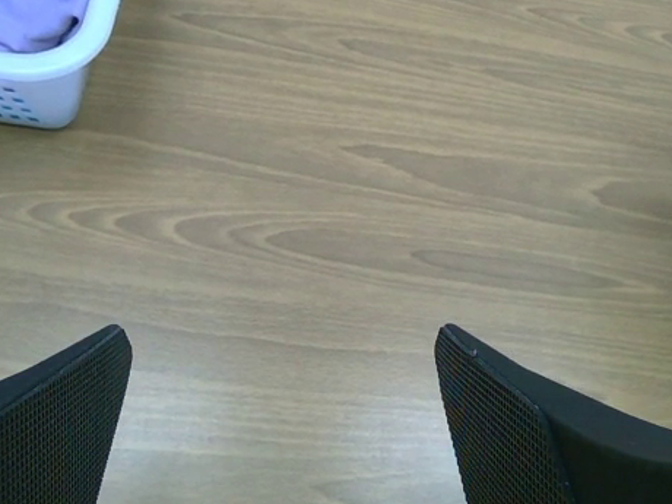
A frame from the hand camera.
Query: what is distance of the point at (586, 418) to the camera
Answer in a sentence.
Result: I'd say 0.086 m.
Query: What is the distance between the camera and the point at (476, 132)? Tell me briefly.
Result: Somewhere near 0.431 m.
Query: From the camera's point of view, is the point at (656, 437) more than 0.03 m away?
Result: yes
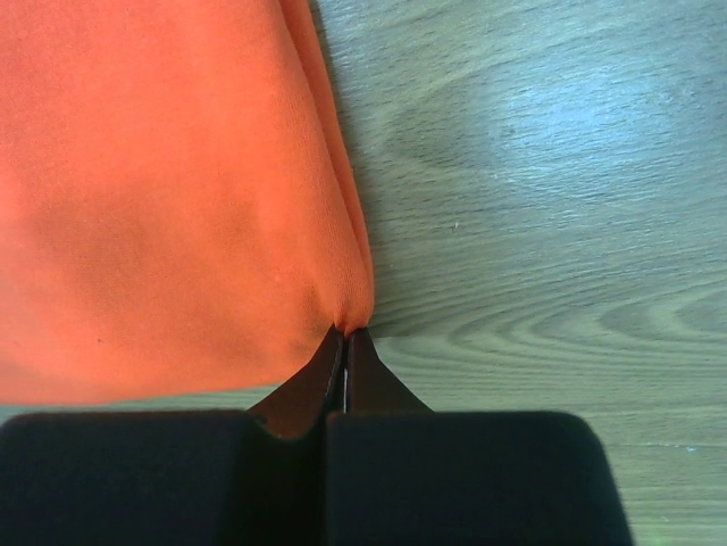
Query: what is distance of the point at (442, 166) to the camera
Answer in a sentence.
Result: I'd say 0.116 m.
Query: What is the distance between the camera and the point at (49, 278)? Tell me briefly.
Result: Somewhere near 0.148 m.
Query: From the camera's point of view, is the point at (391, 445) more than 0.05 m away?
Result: no
